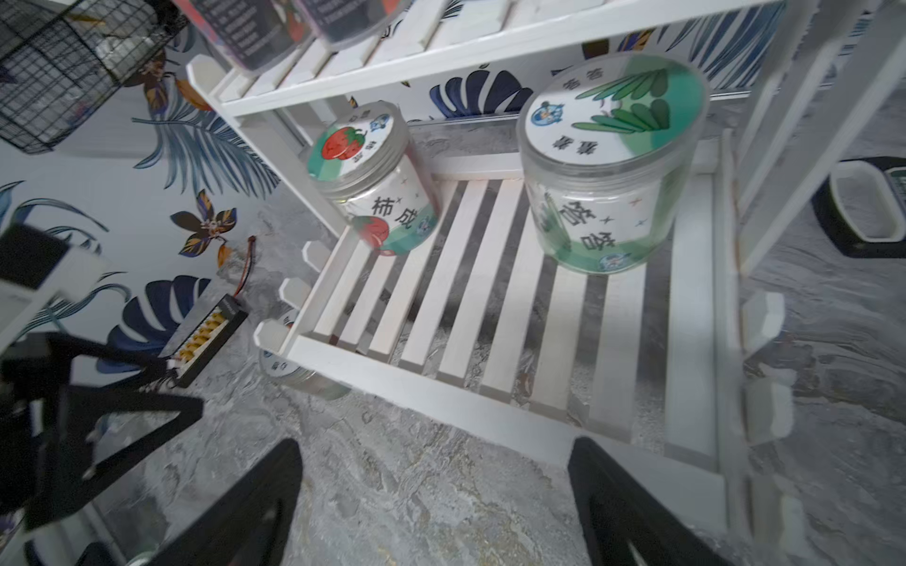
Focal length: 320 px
Question: Quick check: the green-leaf seed container at pixel column 612, row 161 wider than 210 millimetres? Write 1 for yes and 0 for no.
Answer: 0

Question: camera to the green-leaf seed container at pixel column 612, row 161 distance pls
Reply in plain English.
Answer: 139 millimetres, roughly.

Question: Distance of the white two-tier shelf at pixel column 515, row 316 from the lens? Reply in plain English.
Answer: 212 millimetres.

